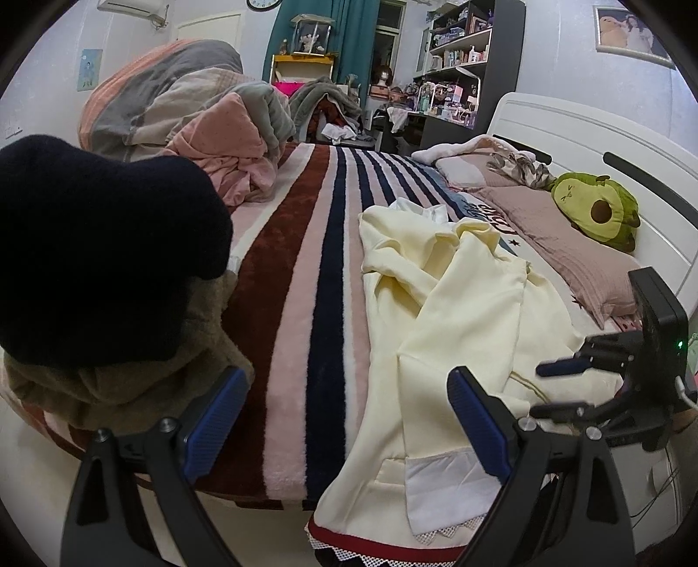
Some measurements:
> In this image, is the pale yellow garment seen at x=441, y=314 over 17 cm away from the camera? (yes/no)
yes
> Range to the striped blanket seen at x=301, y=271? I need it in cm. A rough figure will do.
35 cm.
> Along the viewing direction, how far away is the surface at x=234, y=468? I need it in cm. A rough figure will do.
17 cm, roughly.
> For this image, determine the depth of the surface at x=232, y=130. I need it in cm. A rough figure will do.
43 cm from the camera.
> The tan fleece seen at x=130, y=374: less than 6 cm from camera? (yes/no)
no
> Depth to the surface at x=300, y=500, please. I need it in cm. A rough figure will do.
It's roughly 17 cm from the lens.
